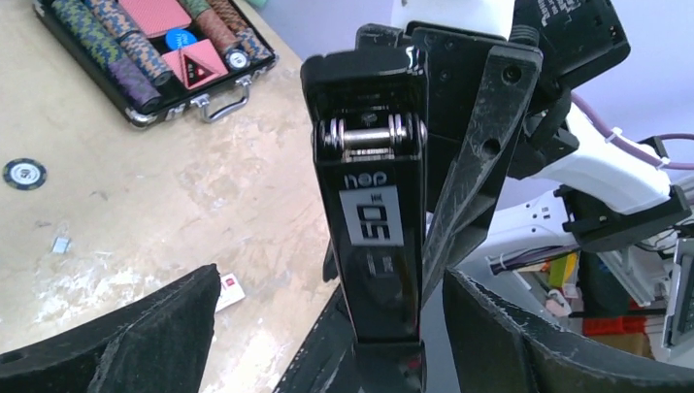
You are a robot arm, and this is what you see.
At what distance from the camera does the surface at <180, 120> appear? Answer in meters. Answer in JSON. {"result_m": 0.63}
how far the surface at <495, 180> from the surface at <684, 339>
Answer in meters. Answer in JSON. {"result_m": 0.68}
What's the depth of the surface at <227, 119> in this frame? Answer in meters. Answer in JSON. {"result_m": 0.68}
Quick one: depth of the surface at <684, 94>? Answer in meters. Answer in JSON. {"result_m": 0.64}
How far is the surface at <684, 339> from me, looking through this camera? Answer in meters. Answer in JSON. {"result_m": 0.65}
